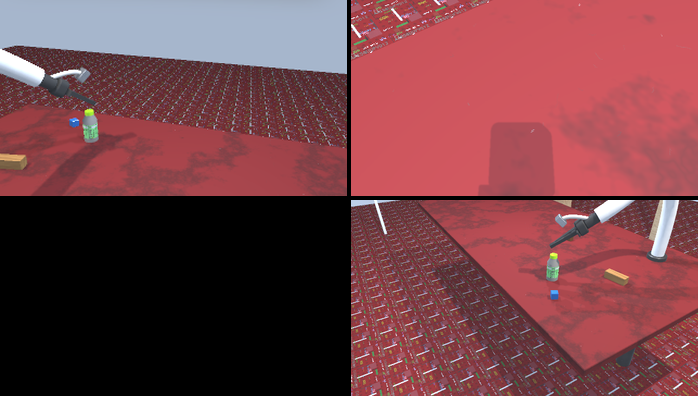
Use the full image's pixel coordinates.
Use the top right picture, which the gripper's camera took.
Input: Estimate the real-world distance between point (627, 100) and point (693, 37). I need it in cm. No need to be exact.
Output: about 11cm
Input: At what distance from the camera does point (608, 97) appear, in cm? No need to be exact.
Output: about 31cm
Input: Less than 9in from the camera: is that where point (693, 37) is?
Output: no
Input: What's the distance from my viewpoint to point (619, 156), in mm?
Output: about 282mm
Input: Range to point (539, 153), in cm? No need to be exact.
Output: about 27cm
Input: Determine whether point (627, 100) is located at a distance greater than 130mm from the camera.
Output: yes
